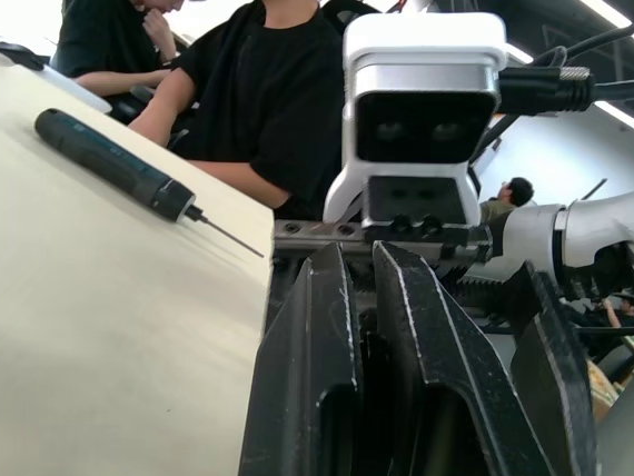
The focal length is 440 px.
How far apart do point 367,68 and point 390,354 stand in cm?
8.8

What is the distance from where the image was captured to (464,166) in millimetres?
149

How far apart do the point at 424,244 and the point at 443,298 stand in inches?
2.92

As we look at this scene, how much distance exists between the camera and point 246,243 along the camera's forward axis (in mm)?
531

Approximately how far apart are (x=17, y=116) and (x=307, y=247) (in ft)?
1.539

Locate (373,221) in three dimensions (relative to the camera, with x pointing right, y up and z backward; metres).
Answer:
(0.018, 0.006, -0.145)

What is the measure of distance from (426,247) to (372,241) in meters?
0.018

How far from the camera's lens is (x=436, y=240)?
0.142 m

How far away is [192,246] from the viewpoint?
45.3 cm

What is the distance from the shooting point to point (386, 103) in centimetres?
12.7

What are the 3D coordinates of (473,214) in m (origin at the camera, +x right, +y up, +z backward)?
(0.052, 0.008, -0.147)

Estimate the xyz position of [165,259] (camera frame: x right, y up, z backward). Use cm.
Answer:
(-13.8, -1.9, -40.3)

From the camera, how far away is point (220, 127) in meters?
0.940

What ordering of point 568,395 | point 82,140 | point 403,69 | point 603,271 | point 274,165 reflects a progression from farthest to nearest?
1. point 274,165
2. point 82,140
3. point 603,271
4. point 403,69
5. point 568,395

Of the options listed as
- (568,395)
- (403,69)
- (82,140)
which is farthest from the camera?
(82,140)

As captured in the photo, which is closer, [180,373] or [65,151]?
[180,373]

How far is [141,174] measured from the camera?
0.460 m

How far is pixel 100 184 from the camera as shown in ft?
1.470

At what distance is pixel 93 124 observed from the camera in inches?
21.94

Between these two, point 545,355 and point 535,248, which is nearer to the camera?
point 545,355

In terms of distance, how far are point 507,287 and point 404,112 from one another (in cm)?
6.7

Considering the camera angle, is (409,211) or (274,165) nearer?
(409,211)

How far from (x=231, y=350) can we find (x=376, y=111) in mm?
266
